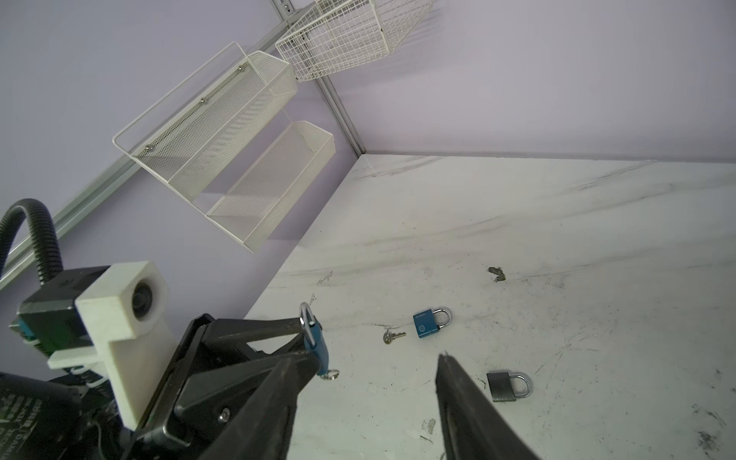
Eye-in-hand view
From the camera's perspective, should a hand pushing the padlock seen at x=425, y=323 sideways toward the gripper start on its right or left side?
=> Right.
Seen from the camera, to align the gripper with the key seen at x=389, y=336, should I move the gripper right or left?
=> Right.
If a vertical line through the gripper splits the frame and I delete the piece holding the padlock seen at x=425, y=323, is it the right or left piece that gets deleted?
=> Right.
